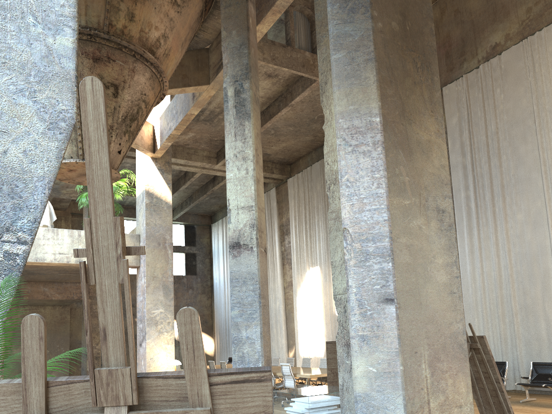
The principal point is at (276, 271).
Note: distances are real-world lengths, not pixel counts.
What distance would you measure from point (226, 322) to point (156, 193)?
16.7 meters

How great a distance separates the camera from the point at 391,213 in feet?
14.0

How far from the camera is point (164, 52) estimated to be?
225 inches

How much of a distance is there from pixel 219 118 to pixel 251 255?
1307cm

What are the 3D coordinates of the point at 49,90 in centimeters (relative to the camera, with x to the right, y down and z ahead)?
(-130, -103, 271)

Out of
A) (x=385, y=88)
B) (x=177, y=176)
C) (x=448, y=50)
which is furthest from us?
(x=177, y=176)

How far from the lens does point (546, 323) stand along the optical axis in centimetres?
1111

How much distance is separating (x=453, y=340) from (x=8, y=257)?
3.70 metres

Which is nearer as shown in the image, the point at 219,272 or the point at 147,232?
the point at 147,232

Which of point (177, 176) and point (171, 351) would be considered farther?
point (177, 176)

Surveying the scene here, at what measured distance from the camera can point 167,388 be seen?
3.27 feet

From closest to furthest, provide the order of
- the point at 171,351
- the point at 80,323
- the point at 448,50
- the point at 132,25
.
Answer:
the point at 132,25, the point at 171,351, the point at 448,50, the point at 80,323

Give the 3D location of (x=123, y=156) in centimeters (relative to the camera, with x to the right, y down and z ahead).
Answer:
(-187, -140, 581)

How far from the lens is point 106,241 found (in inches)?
37.3

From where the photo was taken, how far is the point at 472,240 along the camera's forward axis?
1294cm

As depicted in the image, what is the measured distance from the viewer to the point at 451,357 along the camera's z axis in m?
4.39

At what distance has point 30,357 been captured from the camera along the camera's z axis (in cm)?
97

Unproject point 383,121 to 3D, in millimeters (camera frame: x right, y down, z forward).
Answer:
(997, -1391, 4393)

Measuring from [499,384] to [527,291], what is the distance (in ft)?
26.1

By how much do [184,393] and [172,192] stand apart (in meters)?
23.1

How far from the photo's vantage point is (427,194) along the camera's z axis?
4.55 m

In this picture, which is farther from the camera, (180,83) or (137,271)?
(137,271)

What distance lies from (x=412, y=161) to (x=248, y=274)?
1922 mm
